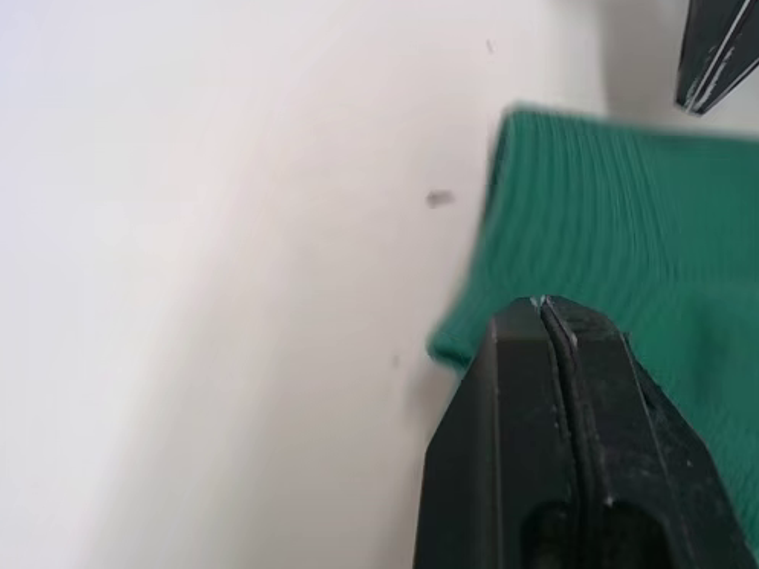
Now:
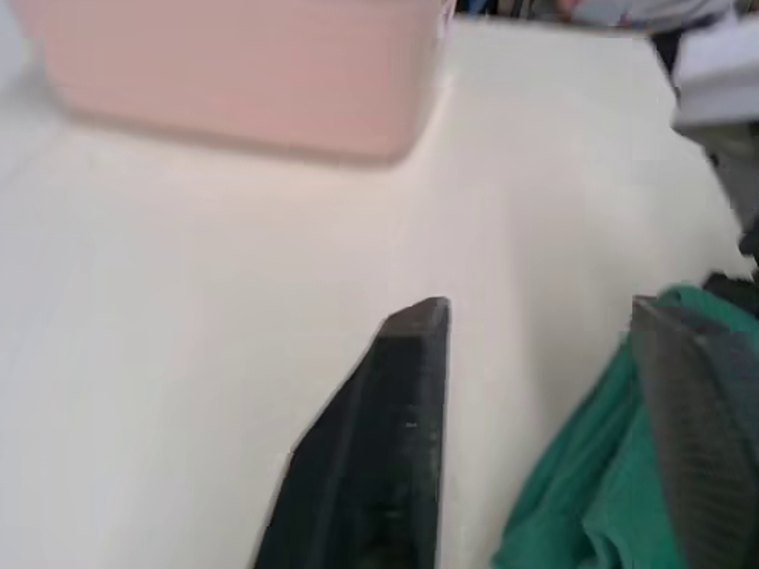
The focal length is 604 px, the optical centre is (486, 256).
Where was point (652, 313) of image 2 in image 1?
on the gripper
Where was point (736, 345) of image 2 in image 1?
on the gripper
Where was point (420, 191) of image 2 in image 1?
out of view
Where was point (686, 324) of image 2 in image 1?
on the gripper
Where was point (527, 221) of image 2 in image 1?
out of view
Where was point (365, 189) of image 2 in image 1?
out of view
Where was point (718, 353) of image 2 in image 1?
on the gripper
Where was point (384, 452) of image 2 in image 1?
on the gripper
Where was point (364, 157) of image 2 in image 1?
out of view
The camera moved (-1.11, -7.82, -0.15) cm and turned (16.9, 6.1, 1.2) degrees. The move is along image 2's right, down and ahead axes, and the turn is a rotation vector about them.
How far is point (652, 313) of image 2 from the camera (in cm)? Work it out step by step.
In image 1: it moves with the camera, so can't triangulate
Depth ~ 9.1 cm
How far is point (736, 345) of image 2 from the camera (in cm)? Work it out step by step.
In image 1: it moves with the camera, so can't triangulate
Depth ~ 7.6 cm
